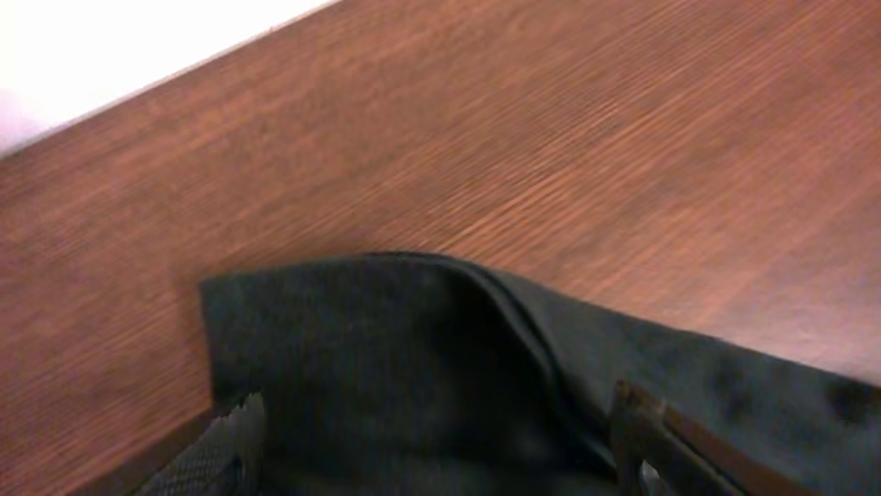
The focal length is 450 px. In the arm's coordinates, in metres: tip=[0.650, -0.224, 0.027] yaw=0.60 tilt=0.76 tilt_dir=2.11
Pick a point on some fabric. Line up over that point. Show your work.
Fabric: at (435, 371)
Spot straight below the gripper: (433, 403)
Offset right in the image ≈ 0.001 m
Offset up in the image ≈ 0.008 m
Image right, in the arm's axes = (cos(yaw), sin(yaw)) = (cos(0.60), sin(0.60)) = (0.825, 0.565)
Image up, in the arm's axes = (-sin(yaw), cos(yaw)) = (-0.565, 0.825)
Move = offset right × image right + offset up × image up = 0.001 × (0.825, 0.565) + 0.008 × (-0.565, 0.825) = (-0.004, 0.007) m
Target = tip + move = (0.650, -0.224) + (-0.004, 0.007) = (0.646, -0.217) m
Distance to move = √((-0.004)² + 0.007²) = 0.008 m
Lined up already (within 0.02 m)? 0.008 < 0.02, so yes
